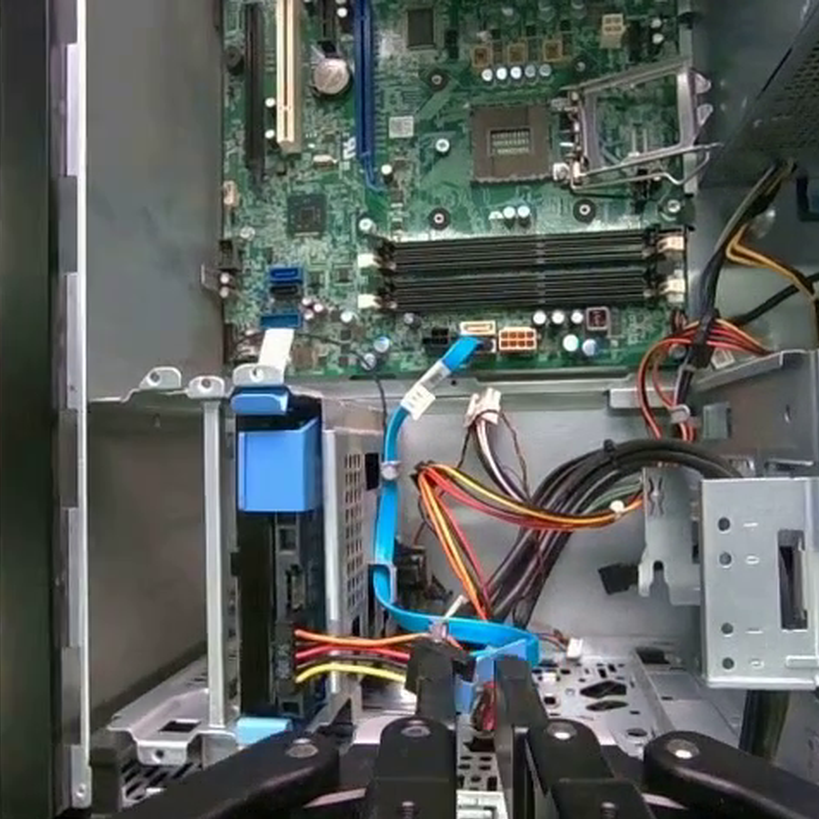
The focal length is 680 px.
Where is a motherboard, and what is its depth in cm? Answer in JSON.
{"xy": [453, 167], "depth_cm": 35.7}
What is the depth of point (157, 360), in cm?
31.1
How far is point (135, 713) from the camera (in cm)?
23.9
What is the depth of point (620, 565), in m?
0.351
